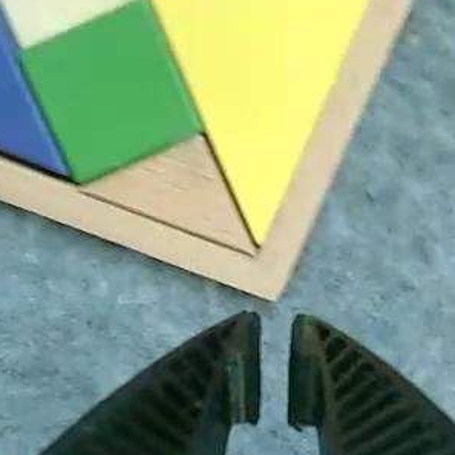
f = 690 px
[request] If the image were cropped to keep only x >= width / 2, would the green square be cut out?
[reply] yes
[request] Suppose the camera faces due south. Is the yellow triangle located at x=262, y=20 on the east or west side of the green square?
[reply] west
